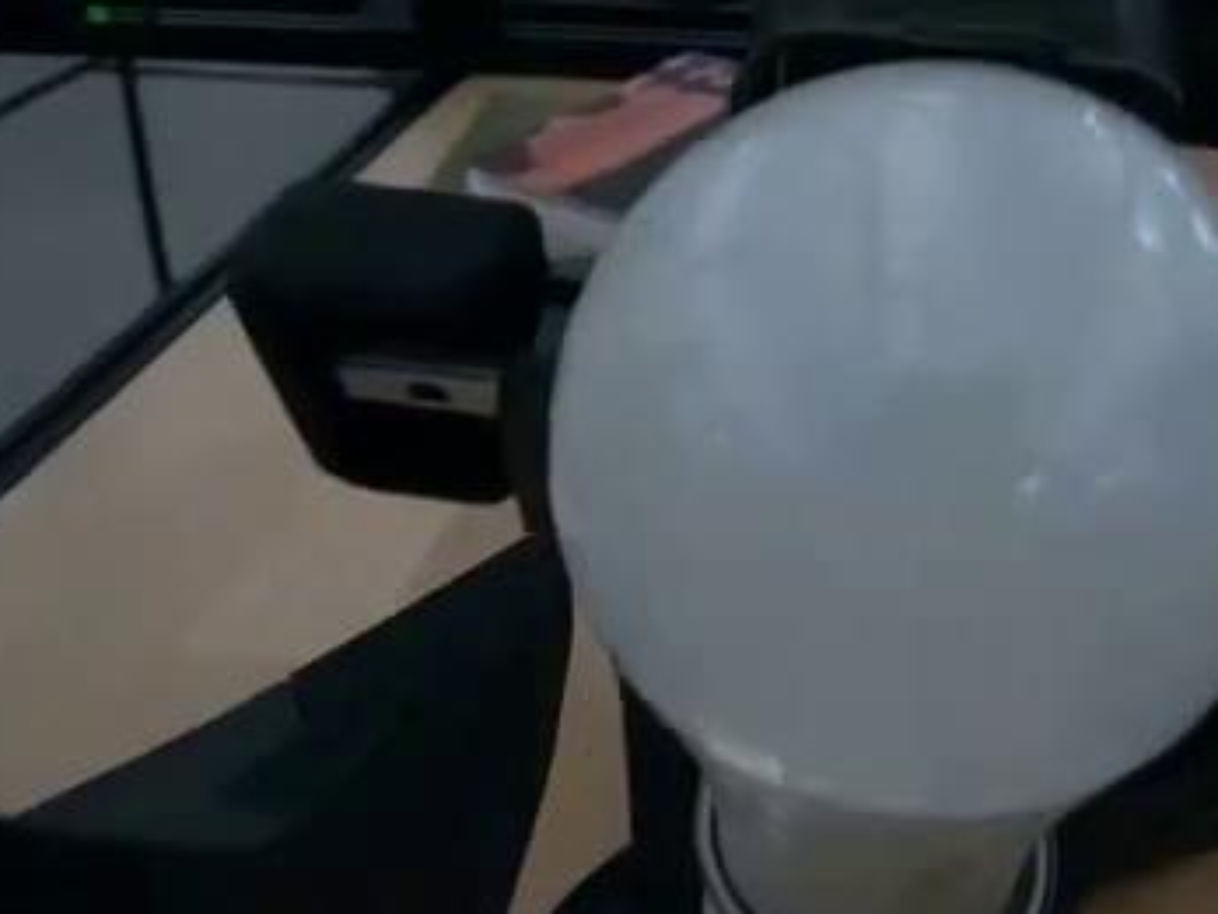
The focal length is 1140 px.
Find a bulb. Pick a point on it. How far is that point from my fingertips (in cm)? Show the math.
Where the fingertips would meet: at (879, 579), depth ~ 10.9 cm
Bulb: at (936, 414), depth ~ 6.7 cm
Ahead = object depth - fingertip depth = 6.7 - 10.9 = -4.2 cm
Right of the fingertips ~ -0.1 cm
Down from the fingertips ~ -1.7 cm
Straight-line distance = sqrt(ahead**2 + right**2 + down**2) = sqrt((-4.2)**2 + (-0.1)**2 + (-1.7)**2) = 4.5 cm
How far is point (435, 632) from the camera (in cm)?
8.3
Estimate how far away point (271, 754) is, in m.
0.065
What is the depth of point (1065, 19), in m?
0.126
